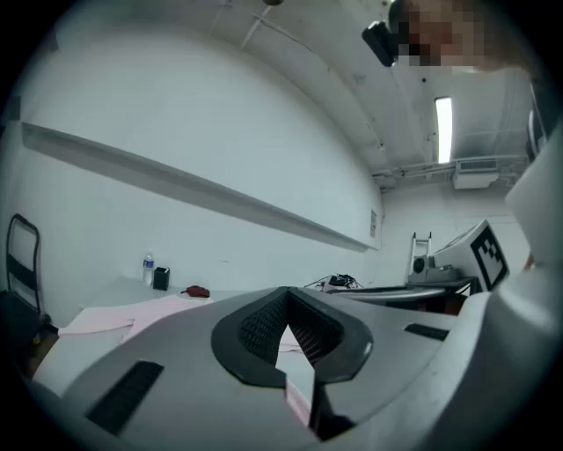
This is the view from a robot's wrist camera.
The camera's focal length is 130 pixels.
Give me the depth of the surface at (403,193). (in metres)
2.565 metres
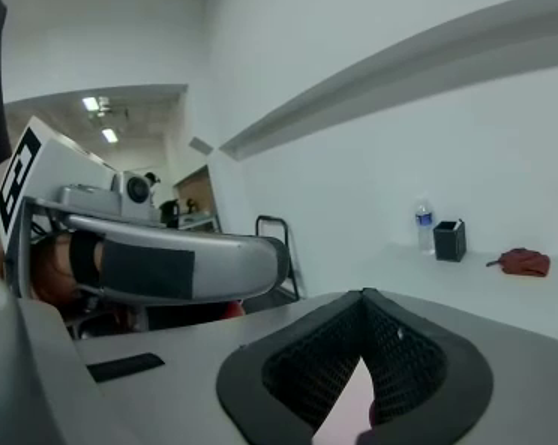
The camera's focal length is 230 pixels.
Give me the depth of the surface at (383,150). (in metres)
0.784 metres
